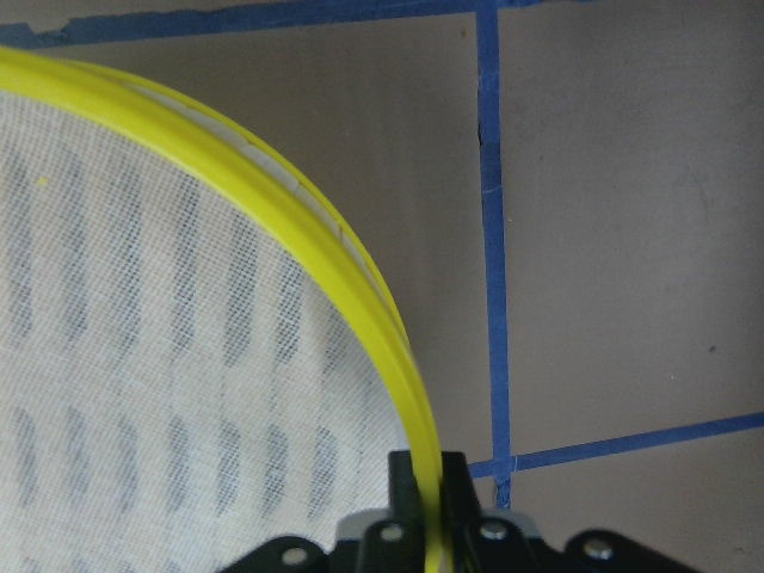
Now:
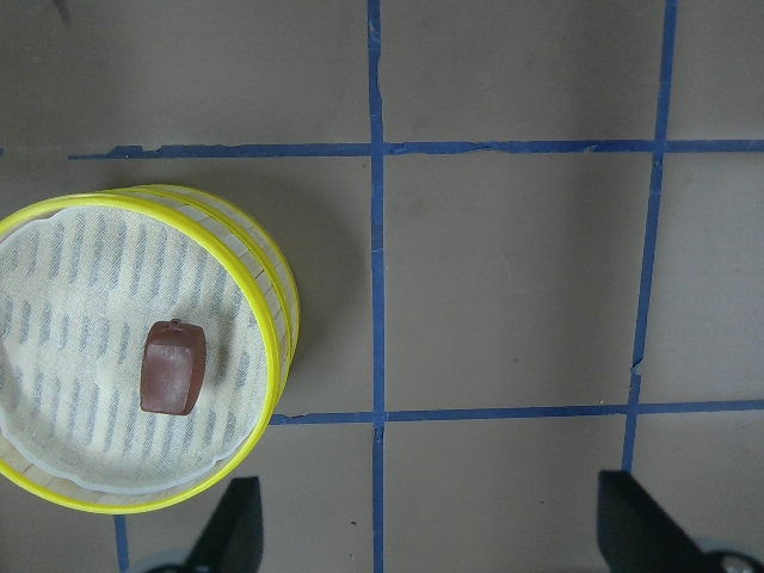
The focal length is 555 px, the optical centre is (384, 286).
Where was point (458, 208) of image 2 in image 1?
[628, 100]
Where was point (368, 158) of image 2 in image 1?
[470, 16]
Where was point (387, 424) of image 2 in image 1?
[515, 475]
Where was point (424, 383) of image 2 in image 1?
[572, 404]
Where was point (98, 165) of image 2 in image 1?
out of view
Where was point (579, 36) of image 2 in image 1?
out of view
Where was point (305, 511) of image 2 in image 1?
out of view
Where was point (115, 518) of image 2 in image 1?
out of view
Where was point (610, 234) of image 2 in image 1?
out of view
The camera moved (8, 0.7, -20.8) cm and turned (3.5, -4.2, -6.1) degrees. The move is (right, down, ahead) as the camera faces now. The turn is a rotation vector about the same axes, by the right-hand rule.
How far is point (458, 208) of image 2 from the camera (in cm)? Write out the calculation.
In image 1: (628, 100)
Lens distortion: small
Corrected for the turn = (628, 100) rotated by (-3.5, 4.2, 6.1) degrees = (691, 160)
Shift in x = 691 - 458 = 233 px
Pixels from centre = 691 - 384 = 307 px
Depth = (focal length × move right - pixels from centre × move ahead) / shift = (555 × 8 - 307 × (-20.8)) / 233 = (4440 - (-6385.6)) / 233 = 10825.6 / 233 = 46.5 cm
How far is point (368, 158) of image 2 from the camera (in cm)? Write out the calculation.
In image 1: (470, 16)
Lens distortion: small
Corrected for the turn = (470, 16) rotated by (-3.5, 4.2, 6.1) degrees = (536, 65)
Shift in x = 536 - 368 = 168 px
Pixels from centre = 536 - 384 = 152 px
Depth = (focal length × move right - pixels from centre × move ahead) / shift = (555 × 8 - 152 × (-20.8)) / 168 = (4440 - (-3161.6)) / 168 = 7601.6 / 168 = 45.2 cm
